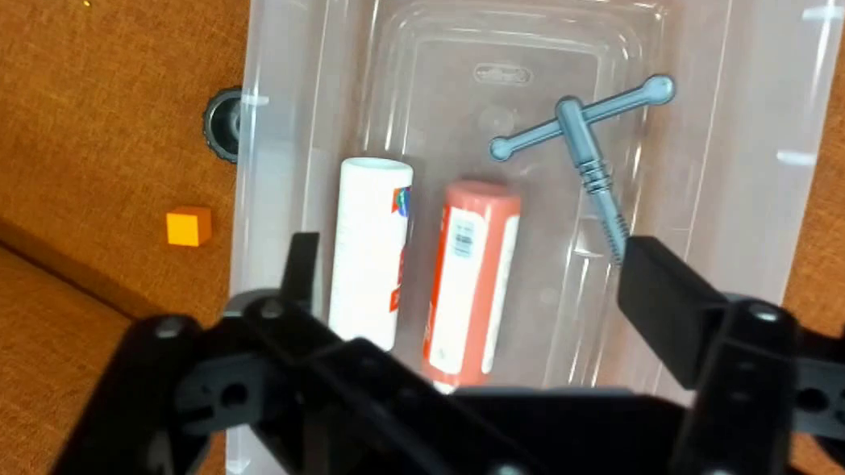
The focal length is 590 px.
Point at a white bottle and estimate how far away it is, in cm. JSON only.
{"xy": [368, 256], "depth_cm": 43.2}
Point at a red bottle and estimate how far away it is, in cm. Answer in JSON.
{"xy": [469, 282], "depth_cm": 42.9}
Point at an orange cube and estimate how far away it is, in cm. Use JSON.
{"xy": [188, 226], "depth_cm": 48.1}
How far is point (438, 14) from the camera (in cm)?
44.0
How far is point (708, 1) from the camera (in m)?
0.401
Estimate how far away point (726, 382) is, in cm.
9.0
